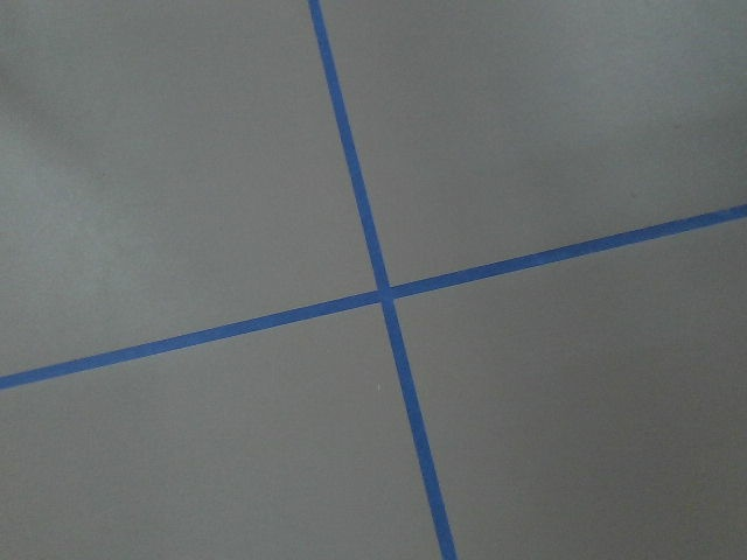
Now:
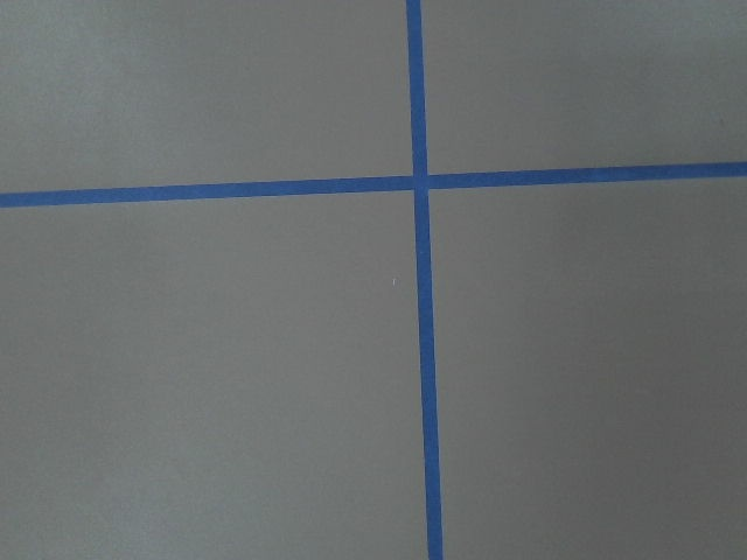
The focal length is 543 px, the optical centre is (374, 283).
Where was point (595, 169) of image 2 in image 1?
[534, 254]
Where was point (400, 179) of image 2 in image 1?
[367, 295]
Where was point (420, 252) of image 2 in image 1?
[397, 355]
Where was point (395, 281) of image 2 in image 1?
[379, 386]
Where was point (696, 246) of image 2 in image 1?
[641, 303]
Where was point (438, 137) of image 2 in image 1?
[393, 253]
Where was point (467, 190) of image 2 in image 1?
[427, 293]
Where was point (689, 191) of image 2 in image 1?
[621, 257]
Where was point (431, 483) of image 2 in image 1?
out of view
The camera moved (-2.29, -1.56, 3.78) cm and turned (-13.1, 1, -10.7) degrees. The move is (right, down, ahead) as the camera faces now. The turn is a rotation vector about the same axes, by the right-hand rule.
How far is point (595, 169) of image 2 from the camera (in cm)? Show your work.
Same point in image 1: (534, 254)
Lens distortion: small
Corrected for the turn = (534, 254) rotated by (13.1, -1, 10.7) degrees = (543, 158)
Shift in x = 543 - 595 = -52 px
Pixels from centre = 543 - 374 = 169 px
Depth = (focal length * move right - pixels from centre * move ahead) / shift = (543 * (-2.29) - 169 * 3.78) / (-52) = (-1243.47 - 638.82) / (-52) = -1882.29 / (-52) = 36.2 cm
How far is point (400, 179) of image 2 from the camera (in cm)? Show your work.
Same point in image 1: (367, 295)
Lens distortion: small
Corrected for the turn = (367, 295) rotated by (13.1, -1, 10.7) degrees = (367, 167)
Shift in x = 367 - 400 = -33 px
Pixels from centre = 367 - 374 = -7 px
Depth = (focal length * move right - pixels from centre * move ahead) / shift = (543 * (-2.29) - (-7) * 3.78) / (-33) = (-1243.47 - (-26.46)) / (-33) = -1217.01 / (-33) = 36.9 cm
